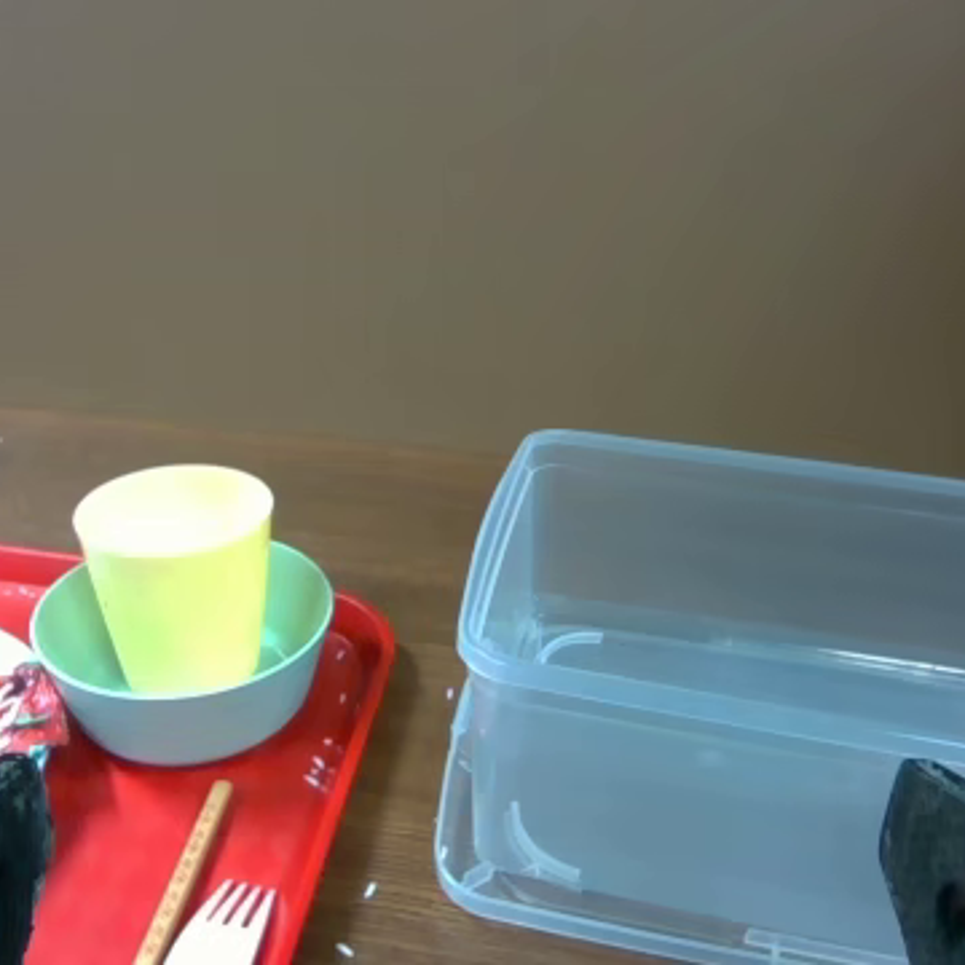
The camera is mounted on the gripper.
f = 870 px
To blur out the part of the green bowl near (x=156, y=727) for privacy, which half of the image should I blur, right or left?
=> Left.
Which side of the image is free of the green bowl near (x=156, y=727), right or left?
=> Right.
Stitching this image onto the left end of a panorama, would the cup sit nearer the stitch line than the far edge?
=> No.
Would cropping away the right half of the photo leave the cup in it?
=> Yes.
